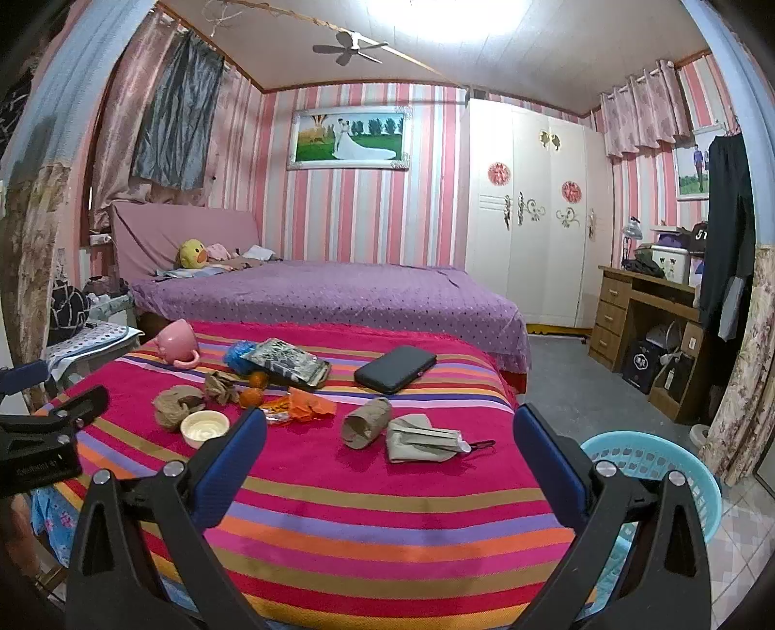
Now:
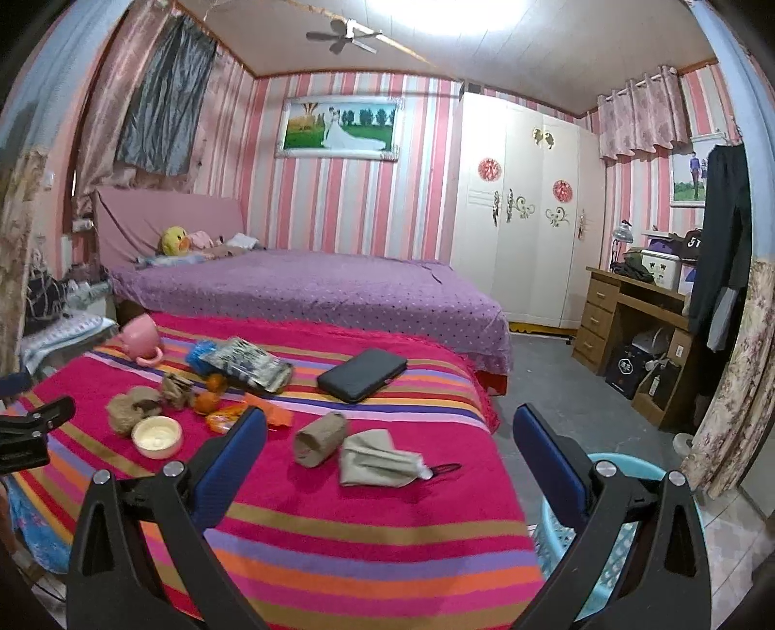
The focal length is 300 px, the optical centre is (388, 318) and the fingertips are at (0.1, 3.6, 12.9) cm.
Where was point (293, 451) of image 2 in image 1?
[341, 435]
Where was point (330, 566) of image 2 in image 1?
[383, 535]
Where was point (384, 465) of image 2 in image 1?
[429, 442]
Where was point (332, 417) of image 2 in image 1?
[376, 402]
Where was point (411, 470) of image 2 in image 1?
[453, 445]
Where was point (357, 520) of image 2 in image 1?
[405, 492]
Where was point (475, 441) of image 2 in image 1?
[506, 423]
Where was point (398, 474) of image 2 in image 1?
[441, 450]
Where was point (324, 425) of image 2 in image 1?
[371, 409]
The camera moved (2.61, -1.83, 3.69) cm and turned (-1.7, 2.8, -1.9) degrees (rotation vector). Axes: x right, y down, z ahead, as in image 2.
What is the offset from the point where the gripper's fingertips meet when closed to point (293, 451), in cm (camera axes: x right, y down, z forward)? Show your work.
In image 1: (341, 435)
Lens distortion: too large to triangulate
Depth ≈ 27.4 cm
Right of the camera ≈ -9.7 cm
Down from the camera ≈ 13.6 cm
From the fingertips = (right, down, depth) - fingertips = (-9.7, 13.6, 27.4) - (0.1, 3.6, 12.9) = (-9.8, 10.0, 14.5) cm
Between the fingers? no
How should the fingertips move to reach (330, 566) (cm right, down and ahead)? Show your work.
In image 1: (383, 535)
Lens distortion: too large to triangulate
Depth ≈ 16.8 cm
Right of the camera ≈ -4.5 cm
Down from the camera ≈ 19.2 cm
From the fingertips = (right, down, depth) - fingertips = (-4.5, 19.2, 16.8) - (0.1, 3.6, 12.9) = (-4.6, 15.6, 3.9) cm
Between the fingers? no
